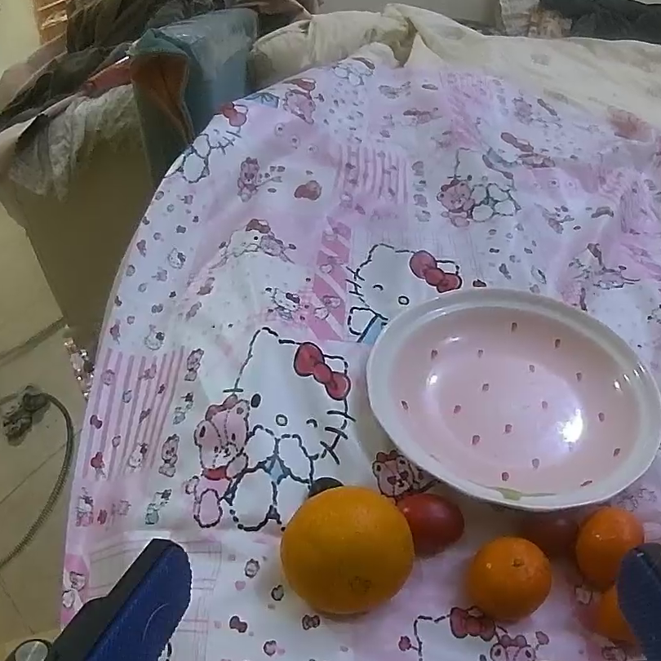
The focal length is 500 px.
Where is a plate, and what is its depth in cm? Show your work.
Pixel: (400, 401)
Edge pixels: (377, 338), (653, 460)
Apparent size = √((653 − 377)² + (460 − 338)²) = 302 px
Physical size ≈ 19.7 cm
Distance = focal length × physical size ÷ apparent size = 500 × 19.7 ÷ 302 = 32.6 cm
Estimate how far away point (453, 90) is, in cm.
64.9
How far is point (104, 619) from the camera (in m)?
0.07
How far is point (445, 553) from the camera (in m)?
0.26
